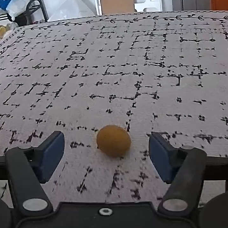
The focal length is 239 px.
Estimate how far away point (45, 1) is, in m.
1.838
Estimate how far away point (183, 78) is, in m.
0.250
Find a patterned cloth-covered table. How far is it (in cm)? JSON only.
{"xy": [163, 66], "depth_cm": 27.6}
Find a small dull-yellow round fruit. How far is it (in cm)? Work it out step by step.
Location: (113, 140)
Opposite edges: (99, 130), (128, 151)
Apparent size = sqrt((128 - 99)^2 + (151 - 130)^2) = 36 px
Real size ≈ 2.9 cm
Distance from the camera = focal length * real size / apparent size = 239 * 2.9 / 36 = 19.3 cm
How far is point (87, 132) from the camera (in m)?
0.215
